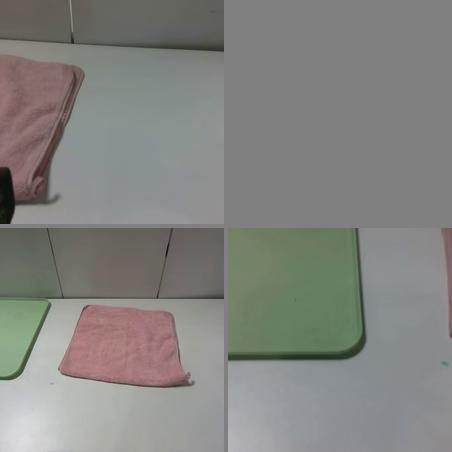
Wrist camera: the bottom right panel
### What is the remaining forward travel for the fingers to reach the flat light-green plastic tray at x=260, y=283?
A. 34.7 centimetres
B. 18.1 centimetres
A.

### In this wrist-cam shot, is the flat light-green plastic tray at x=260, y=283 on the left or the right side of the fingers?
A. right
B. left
B.

